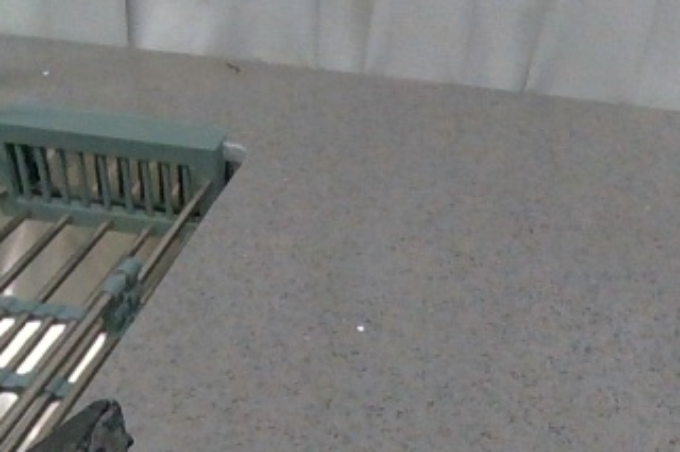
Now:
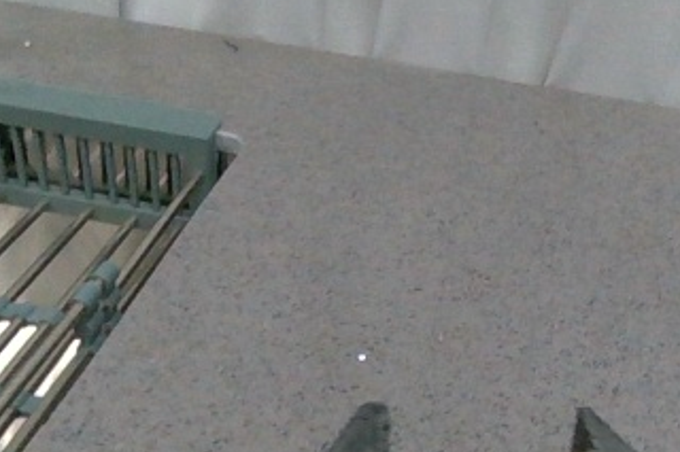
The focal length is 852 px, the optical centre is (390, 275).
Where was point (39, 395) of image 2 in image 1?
[71, 381]
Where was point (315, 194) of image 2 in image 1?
[315, 193]
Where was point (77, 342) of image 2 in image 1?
[103, 335]
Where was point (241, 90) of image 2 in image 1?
[243, 106]
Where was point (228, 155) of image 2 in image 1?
[234, 164]
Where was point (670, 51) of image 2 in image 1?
[637, 54]
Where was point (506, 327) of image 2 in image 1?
[490, 300]
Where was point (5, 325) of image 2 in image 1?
[37, 324]
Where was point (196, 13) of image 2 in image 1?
[199, 39]
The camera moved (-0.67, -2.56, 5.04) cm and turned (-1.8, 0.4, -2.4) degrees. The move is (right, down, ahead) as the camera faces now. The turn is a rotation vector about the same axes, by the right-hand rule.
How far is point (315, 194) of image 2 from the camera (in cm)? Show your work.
In image 1: (315, 193)
Lens distortion: small
Without the rotation = (315, 193) rotated by (1.8, -0.4, 2.4) degrees = (313, 163)
Disparity in y = 163 − 194 = -31 px
Pixels from centre = 163 − 275 = -112 px
Depth = (focal length × move down − pixels from centre × move ahead) / disparity = (852 × (-2.56) − (-112) × 5.04) / (-31) = (-2181.12 − (-564.48)) / (-31) = -1616.64 / (-31) = 52.1 cm
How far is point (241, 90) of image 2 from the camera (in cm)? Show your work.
In image 1: (243, 106)
Lens distortion: small
Without the rotation = (243, 106) rotated by (1.8, -0.4, 2.4) degrees = (244, 72)
Disparity in y = 72 − 90 = -18 px
Pixels from centre = 72 − 275 = -203 px
Depth = (focal length × move down − pixels from centre × move ahead) / disparity = (852 × (-2.56) − (-203) × 5.04) / (-18) = (-2181.12 − (-1023.12)) / (-18) = -1158 / (-18) = 64.3 cm
